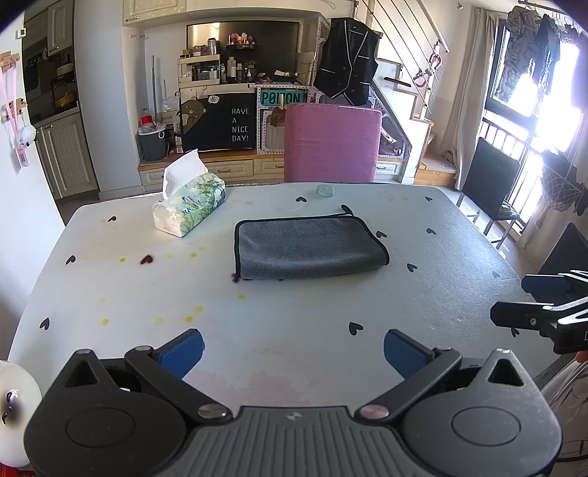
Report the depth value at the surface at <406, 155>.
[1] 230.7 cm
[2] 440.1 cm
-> [1]
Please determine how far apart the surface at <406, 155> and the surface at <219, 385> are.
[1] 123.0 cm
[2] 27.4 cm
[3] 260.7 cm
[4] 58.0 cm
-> [3]
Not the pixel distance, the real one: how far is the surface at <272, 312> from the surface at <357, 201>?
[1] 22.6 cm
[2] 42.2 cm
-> [2]
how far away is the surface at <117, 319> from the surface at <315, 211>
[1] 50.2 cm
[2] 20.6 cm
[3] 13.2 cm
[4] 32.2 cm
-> [1]
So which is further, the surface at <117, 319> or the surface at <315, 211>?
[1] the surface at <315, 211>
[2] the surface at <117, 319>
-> [1]
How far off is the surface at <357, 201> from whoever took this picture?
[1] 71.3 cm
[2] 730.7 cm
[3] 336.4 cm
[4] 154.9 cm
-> [1]
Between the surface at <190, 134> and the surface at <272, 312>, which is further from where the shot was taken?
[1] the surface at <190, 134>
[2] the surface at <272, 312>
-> [1]
